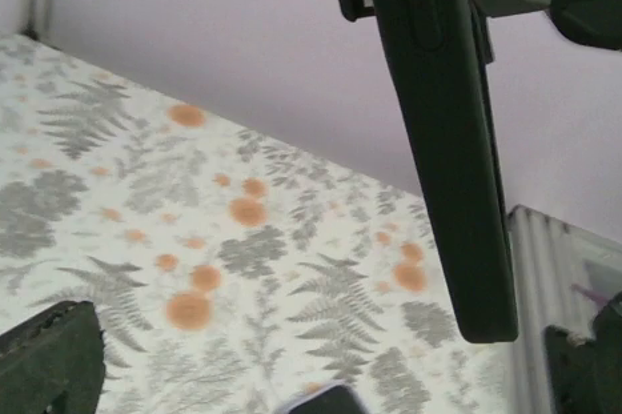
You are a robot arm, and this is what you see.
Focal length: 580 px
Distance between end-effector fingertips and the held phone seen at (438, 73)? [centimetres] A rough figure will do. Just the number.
5
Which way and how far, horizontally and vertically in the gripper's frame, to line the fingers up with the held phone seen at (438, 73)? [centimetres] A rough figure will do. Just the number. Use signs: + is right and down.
1, -4
